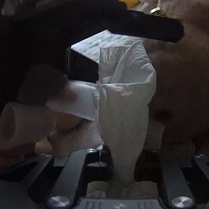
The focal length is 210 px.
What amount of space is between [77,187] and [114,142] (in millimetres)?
37

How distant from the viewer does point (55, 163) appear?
0.289 feet

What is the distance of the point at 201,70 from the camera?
0.462 feet

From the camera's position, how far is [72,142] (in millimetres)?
328

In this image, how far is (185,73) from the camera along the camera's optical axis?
0.463 ft

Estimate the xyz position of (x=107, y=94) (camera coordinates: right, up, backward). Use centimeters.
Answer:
(0.2, 0.5, -9.9)

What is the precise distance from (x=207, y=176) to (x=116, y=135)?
4.6 centimetres

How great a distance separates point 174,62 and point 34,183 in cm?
12.1

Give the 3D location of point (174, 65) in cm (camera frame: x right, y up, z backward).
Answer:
(4.9, 2.8, -14.2)

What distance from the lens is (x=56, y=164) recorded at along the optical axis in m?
0.088

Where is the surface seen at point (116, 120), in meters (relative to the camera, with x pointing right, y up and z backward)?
(0.006, -0.007, -0.099)

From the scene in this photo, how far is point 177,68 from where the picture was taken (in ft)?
0.464

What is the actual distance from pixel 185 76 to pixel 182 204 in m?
0.107

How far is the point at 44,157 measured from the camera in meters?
0.086

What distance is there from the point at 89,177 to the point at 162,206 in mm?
44

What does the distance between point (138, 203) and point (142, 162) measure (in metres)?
0.039

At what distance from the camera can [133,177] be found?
0.317ft

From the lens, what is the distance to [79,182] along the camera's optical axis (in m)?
0.070
